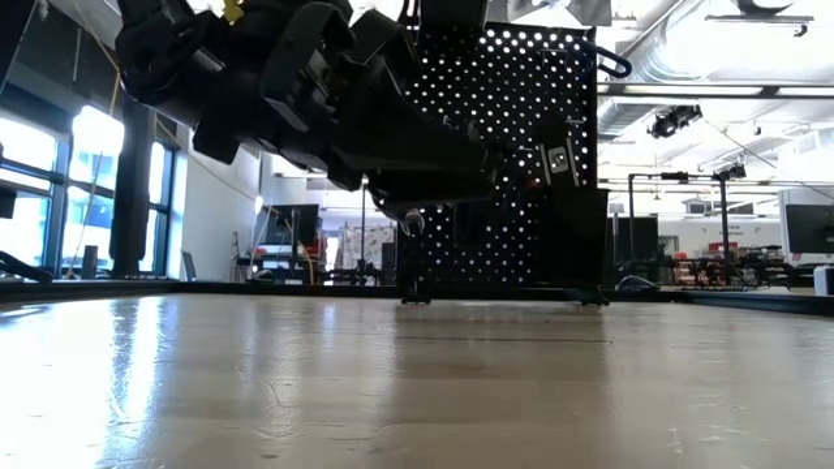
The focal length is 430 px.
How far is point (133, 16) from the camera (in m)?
0.324
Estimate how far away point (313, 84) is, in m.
0.217
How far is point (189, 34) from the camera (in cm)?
29.0
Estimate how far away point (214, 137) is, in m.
0.313
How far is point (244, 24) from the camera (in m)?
0.304
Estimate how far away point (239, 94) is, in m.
0.287
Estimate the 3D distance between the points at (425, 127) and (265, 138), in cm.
11.1
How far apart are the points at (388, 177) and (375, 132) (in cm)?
6.7
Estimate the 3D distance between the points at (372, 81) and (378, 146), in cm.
3.4
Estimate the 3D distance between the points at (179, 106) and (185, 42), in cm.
4.7
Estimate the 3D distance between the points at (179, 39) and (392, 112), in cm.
17.0
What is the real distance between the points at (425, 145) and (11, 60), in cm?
42.3
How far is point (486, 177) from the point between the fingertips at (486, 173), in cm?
2.1
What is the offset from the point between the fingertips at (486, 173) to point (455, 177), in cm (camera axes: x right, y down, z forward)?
-1.6, -0.2, 2.9
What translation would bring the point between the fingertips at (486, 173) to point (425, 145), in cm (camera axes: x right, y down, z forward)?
-3.6, -1.3, -2.0
